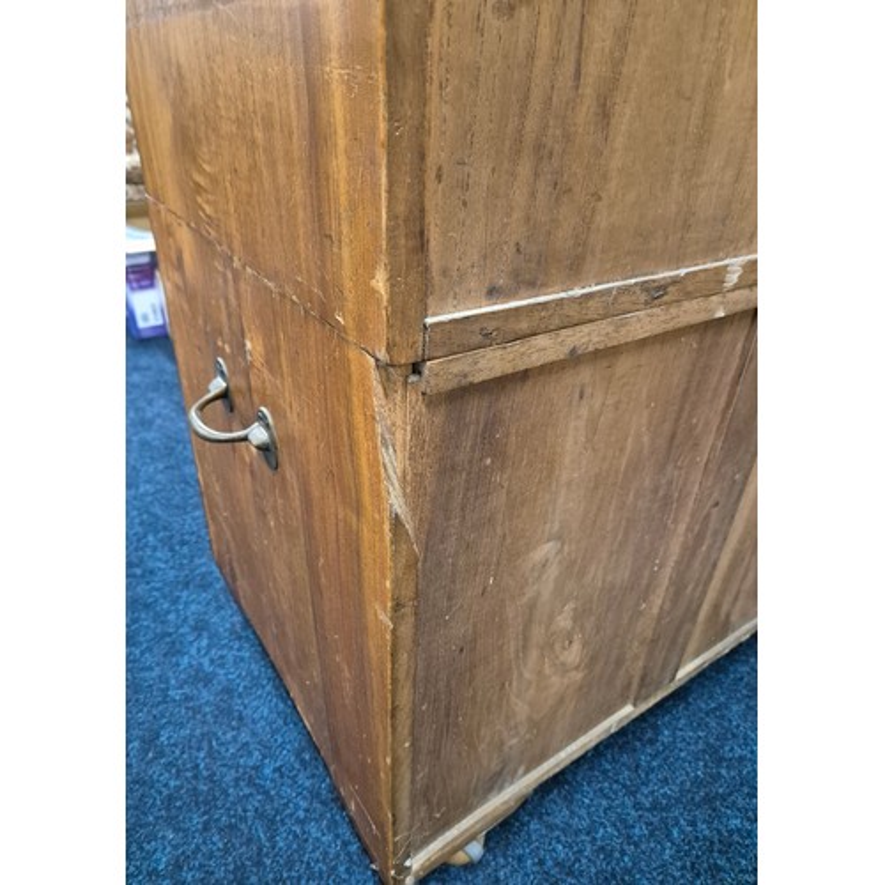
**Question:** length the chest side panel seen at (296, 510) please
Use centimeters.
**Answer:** ~54.3 centimeters

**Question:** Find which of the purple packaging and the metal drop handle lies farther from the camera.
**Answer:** the purple packaging

